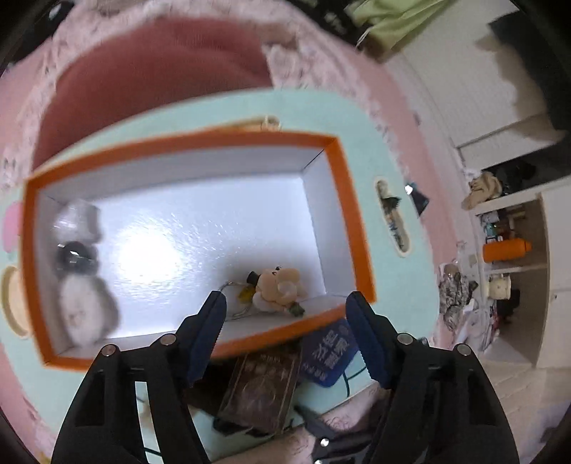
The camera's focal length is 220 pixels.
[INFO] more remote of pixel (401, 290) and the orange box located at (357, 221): Pixel (401, 290)
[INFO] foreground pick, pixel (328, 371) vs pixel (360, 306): Pixel (360, 306)
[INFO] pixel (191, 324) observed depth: 8.4 centimeters
